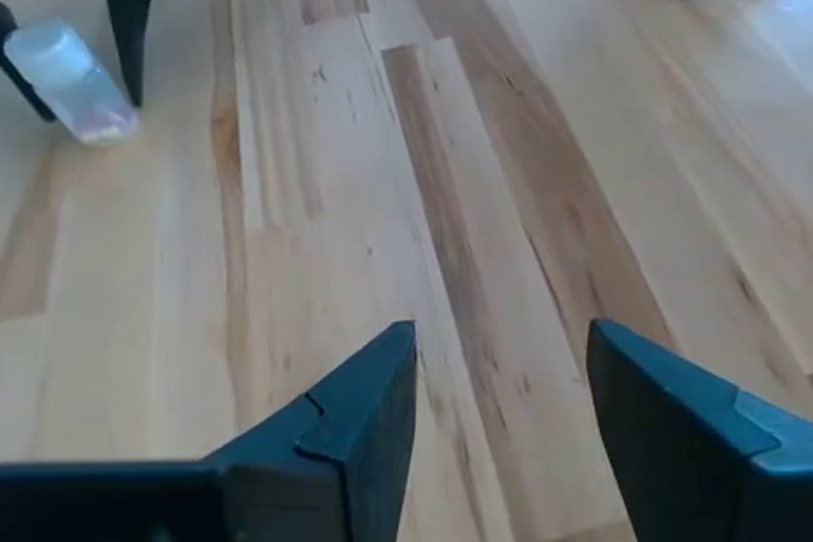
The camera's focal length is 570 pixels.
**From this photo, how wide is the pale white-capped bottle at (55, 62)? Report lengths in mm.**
Around 32 mm across.

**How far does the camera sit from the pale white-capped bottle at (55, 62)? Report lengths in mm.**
265 mm, roughly.

